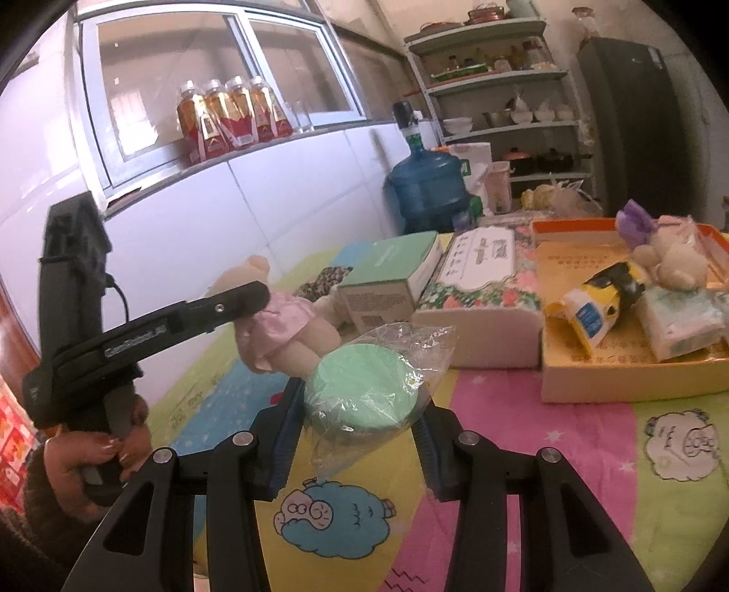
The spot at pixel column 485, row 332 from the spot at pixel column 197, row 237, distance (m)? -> 0.434 m.
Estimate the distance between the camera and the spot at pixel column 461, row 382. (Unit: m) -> 0.181 m.
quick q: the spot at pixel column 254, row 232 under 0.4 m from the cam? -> No.
